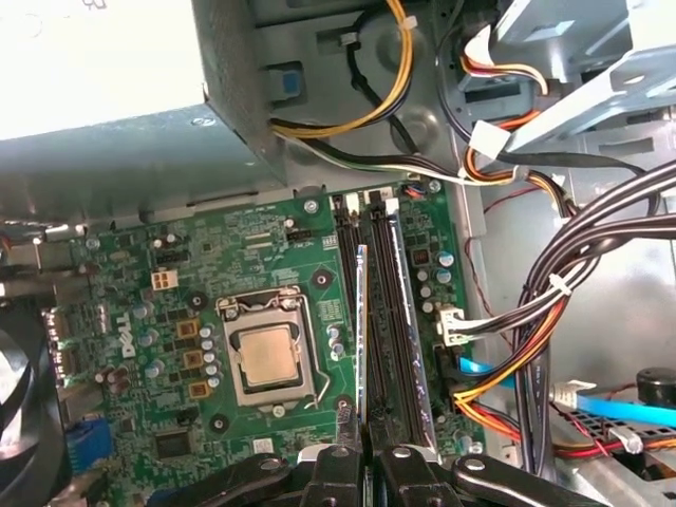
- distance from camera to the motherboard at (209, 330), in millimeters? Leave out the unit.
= 243
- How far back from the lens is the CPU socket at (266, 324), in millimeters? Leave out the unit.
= 244
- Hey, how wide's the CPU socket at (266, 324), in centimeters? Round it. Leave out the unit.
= 5
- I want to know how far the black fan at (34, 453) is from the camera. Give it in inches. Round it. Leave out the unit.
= 7
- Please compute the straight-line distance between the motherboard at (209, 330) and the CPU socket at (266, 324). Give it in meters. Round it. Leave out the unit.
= 0.03
